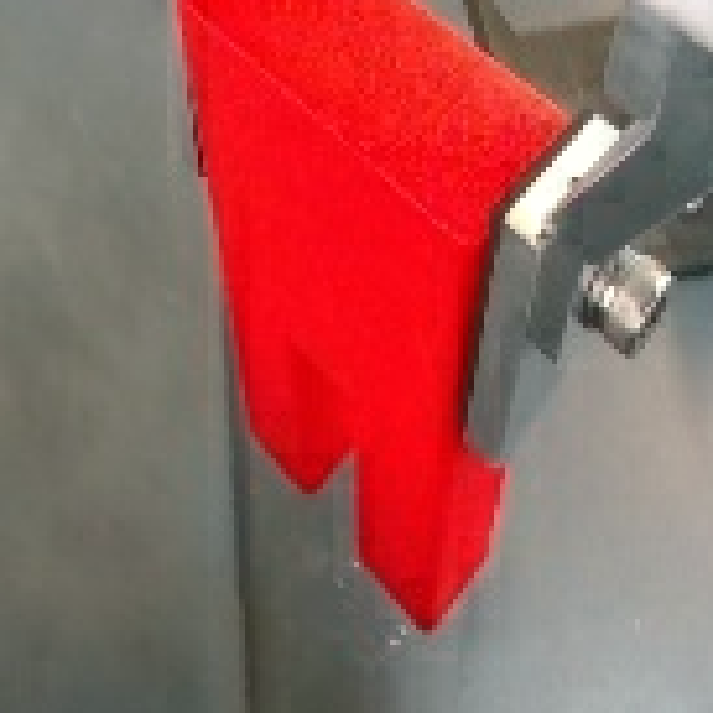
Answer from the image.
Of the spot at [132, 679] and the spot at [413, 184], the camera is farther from the spot at [132, 679].
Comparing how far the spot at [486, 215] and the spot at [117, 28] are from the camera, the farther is the spot at [117, 28].
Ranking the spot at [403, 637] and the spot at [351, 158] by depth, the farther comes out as the spot at [403, 637].
